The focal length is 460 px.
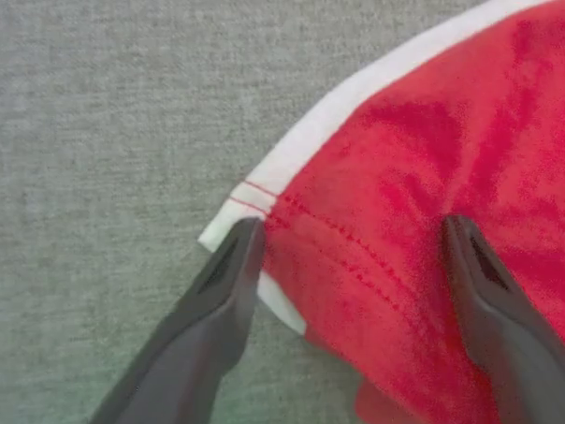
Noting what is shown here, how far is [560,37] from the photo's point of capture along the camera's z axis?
11.0cm

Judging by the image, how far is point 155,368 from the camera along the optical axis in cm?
7.3

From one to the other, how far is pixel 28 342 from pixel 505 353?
99 millimetres

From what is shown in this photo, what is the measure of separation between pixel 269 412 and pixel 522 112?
0.313 feet

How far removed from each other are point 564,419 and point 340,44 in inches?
3.70

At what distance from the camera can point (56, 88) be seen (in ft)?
0.38

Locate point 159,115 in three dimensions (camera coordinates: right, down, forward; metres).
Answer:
(-0.029, -0.023, 0.114)

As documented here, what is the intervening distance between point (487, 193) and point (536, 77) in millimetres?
33

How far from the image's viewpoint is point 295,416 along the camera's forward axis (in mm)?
107

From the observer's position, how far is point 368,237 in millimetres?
107

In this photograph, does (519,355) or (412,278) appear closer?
(519,355)

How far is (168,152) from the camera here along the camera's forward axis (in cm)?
11.3

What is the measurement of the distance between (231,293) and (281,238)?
2.7 centimetres

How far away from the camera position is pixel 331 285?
10.7cm

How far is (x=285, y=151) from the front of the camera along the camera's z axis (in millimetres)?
112

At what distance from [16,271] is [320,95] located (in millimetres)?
81

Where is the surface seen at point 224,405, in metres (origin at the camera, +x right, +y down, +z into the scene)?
(-0.013, 0.043, 0.105)

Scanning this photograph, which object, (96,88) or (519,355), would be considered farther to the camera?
(96,88)

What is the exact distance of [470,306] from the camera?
0.09 metres

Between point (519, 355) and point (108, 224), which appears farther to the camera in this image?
point (108, 224)

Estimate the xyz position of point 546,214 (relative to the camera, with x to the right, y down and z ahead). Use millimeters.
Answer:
(66, 1, 109)
